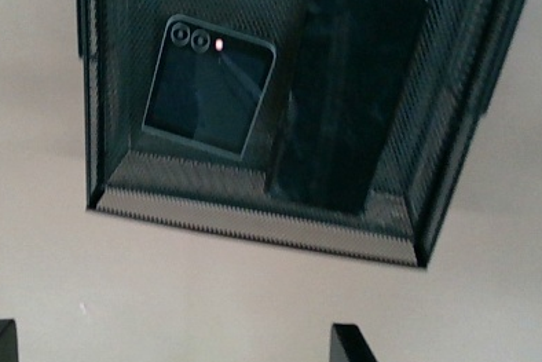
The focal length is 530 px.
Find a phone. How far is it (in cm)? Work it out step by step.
Pixel: (212, 68)
Opposite edges: (190, 144), (225, 28)
Size in the image = √((225 - 190)² + (144 - 28)²) = 121 px
True size ≈ 8.5 cm
Depth = focal length · true size / size in the image = 530 · 8.5 / 121 = 37.2 cm
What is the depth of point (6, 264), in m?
0.645
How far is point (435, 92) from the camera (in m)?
0.389
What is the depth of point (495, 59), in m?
0.309
